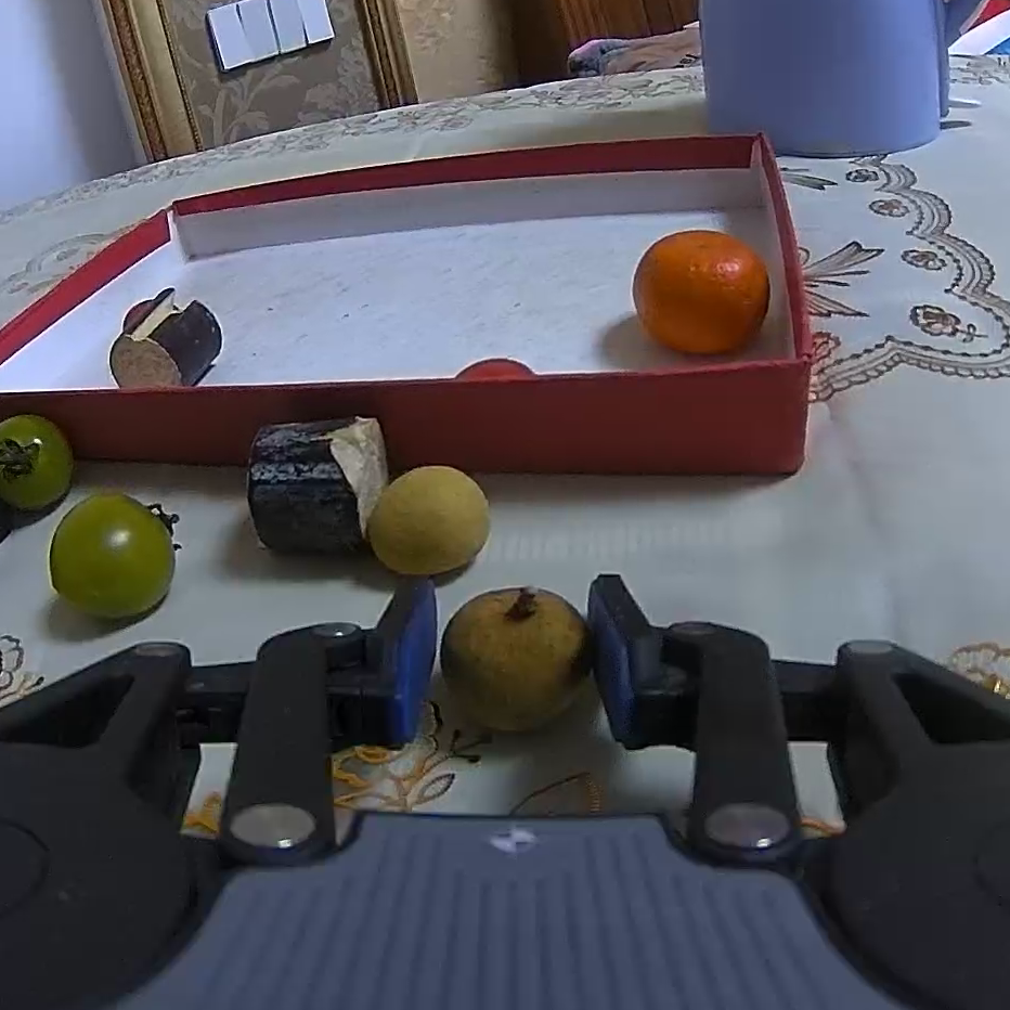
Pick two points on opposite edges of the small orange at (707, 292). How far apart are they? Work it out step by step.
Actual span ≈ 4.3 cm
Edges: (633, 292), (769, 292)
Span in the image = 769 - 633 = 136 px
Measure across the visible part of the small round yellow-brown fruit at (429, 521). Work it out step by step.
Actual span ≈ 2.9 cm
Edges: (368, 521), (488, 521)
Span in the image = 488 - 368 = 120 px
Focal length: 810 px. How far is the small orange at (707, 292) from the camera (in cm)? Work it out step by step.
Distance from the camera = focal length * actual span / span in the image = 810 * 4.3 / 136 = 25.6 cm
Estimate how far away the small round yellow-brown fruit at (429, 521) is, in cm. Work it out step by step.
Distance from the camera = focal length * actual span / span in the image = 810 * 2.9 / 120 = 19.6 cm
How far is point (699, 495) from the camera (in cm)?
20.0
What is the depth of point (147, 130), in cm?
95.7
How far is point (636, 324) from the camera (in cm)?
27.8
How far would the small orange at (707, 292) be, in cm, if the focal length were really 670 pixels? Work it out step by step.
Distance from the camera = focal length * actual span / span in the image = 670 * 4.3 / 136 = 21.2 cm
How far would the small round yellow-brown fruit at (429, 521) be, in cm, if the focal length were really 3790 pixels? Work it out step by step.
Distance from the camera = focal length * actual span / span in the image = 3790 * 2.9 / 120 = 91.6 cm
